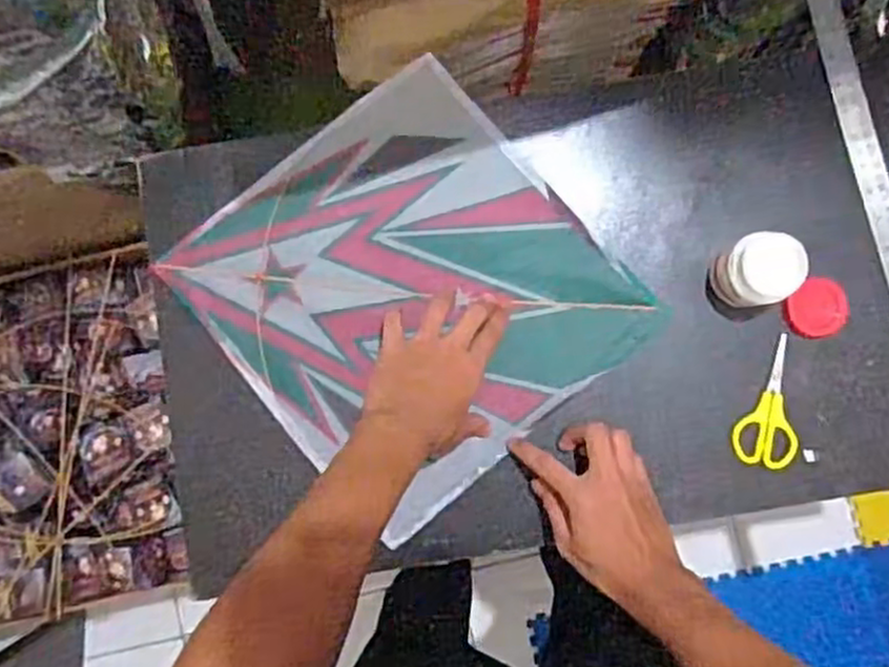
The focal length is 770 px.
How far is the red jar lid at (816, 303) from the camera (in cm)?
67.8
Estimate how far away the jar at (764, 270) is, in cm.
64.4
